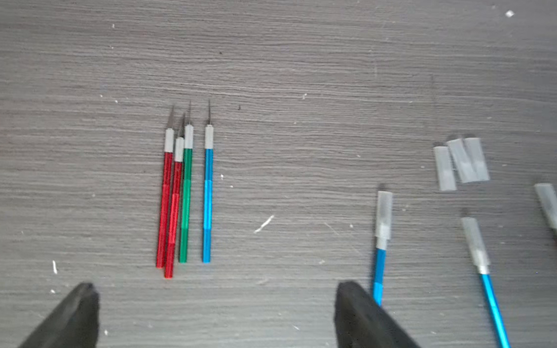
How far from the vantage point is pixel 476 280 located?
14.82 inches

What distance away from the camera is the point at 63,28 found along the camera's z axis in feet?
0.909

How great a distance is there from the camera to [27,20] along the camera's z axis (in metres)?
0.267

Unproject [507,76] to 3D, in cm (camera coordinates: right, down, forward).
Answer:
(24.5, -10.5, 41.0)

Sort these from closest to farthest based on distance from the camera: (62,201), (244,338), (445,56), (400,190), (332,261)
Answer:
(62,201) → (244,338) → (332,261) → (400,190) → (445,56)

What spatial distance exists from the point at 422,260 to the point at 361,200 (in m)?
0.075

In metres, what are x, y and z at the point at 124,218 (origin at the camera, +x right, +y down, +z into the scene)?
(-0.139, 0.038, 0.285)

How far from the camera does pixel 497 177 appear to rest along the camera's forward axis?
0.393 metres

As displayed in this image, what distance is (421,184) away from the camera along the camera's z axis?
14.50 inches

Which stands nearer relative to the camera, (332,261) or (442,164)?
(332,261)

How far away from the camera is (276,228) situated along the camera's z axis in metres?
0.324

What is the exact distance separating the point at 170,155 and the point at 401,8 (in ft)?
0.976

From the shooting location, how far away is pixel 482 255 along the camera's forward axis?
36.7 cm

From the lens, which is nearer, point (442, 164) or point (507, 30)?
point (442, 164)

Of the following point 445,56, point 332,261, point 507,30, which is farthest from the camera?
point 507,30

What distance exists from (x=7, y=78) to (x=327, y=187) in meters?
0.322

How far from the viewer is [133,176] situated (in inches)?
11.39

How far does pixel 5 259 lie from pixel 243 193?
21.4 centimetres

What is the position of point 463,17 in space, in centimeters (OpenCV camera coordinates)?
(20.4, -16.9, 40.4)

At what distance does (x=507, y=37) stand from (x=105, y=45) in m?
0.443

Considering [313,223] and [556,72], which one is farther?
[556,72]

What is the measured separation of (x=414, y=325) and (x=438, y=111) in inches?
7.70

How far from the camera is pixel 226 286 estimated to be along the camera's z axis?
309mm
